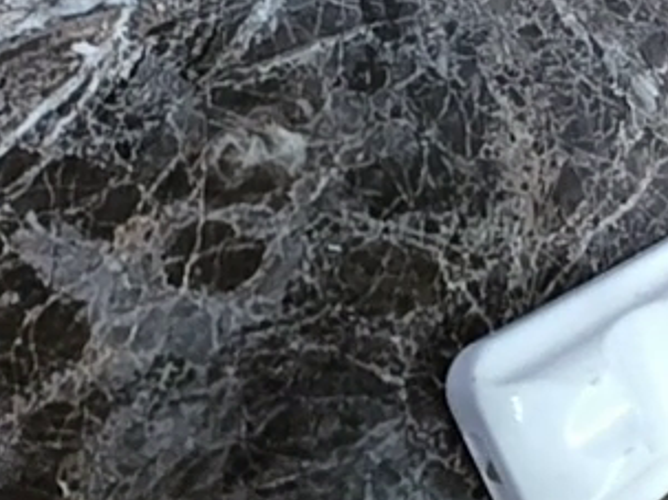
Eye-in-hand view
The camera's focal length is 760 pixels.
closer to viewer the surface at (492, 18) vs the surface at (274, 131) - The surface at (274, 131)
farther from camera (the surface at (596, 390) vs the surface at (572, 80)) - The surface at (572, 80)
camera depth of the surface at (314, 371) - 14.4 cm
